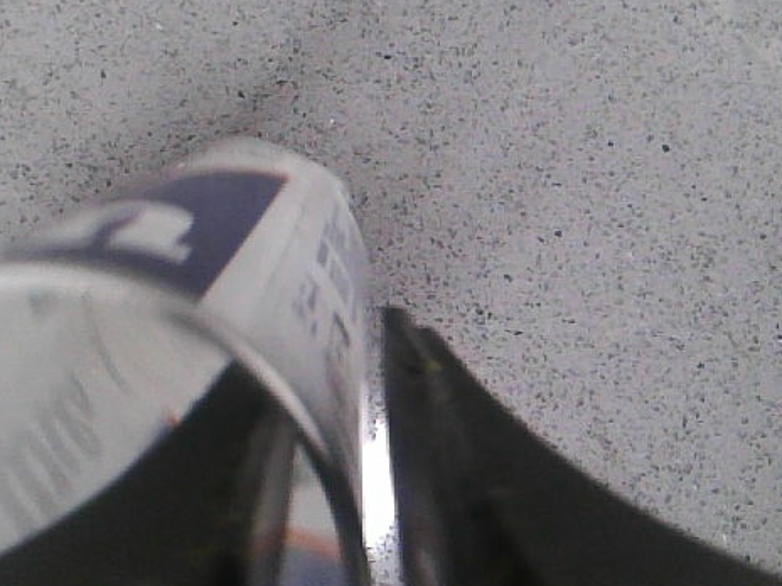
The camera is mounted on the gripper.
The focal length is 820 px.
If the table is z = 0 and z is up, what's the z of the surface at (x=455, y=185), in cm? 0.0
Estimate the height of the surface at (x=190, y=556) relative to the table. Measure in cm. 24.1
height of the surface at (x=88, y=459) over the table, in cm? 10.7
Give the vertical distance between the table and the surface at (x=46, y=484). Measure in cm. 9.2
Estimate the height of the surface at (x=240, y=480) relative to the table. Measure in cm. 22.9
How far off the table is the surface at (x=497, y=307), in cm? 0.0
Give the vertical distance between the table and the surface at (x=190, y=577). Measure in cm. 24.5
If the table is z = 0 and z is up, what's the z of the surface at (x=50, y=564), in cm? 23.9
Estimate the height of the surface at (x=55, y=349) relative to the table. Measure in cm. 10.8
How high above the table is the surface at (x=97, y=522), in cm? 23.3
